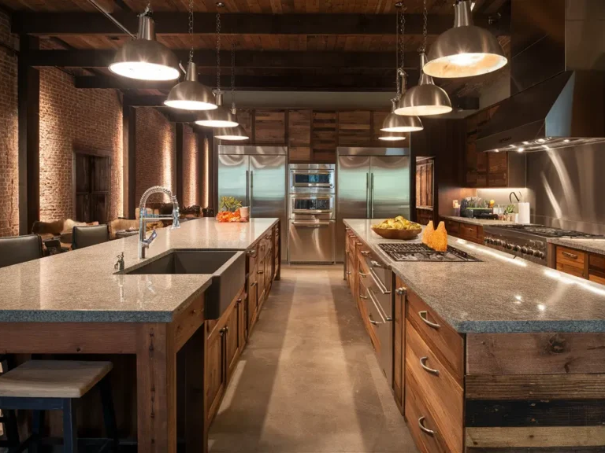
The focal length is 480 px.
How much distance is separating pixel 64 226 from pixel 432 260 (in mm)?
6970

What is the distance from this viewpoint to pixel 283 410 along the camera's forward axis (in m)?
2.96

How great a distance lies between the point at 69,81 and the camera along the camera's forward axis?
9.11 m

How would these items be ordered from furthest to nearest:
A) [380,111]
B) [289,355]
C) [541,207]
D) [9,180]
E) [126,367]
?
[380,111] → [9,180] → [541,207] → [289,355] → [126,367]

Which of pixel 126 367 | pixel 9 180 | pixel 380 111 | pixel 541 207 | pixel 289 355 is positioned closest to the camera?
pixel 126 367

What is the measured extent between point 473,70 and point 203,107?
209 cm

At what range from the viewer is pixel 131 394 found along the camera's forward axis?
2310 mm

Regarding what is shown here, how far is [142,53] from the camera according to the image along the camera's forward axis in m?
2.78

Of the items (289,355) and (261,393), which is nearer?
(261,393)

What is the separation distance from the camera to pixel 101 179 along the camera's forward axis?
33.8 ft

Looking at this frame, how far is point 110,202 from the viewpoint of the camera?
1064 centimetres

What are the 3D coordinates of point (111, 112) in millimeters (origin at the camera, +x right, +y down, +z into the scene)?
(-4302, -2584, 10817)

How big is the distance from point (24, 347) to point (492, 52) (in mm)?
2365

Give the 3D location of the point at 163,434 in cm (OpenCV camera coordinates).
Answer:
(-50, 75, 173)

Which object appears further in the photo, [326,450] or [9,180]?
[9,180]

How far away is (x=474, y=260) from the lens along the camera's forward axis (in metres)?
2.90

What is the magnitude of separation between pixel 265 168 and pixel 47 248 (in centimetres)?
410

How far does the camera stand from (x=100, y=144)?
33.8 feet

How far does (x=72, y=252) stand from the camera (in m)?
3.26

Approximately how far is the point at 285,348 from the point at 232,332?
997 millimetres

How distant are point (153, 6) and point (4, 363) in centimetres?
528

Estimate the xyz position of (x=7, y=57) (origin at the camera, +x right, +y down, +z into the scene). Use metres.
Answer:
(-4.48, -2.57, 7.32)
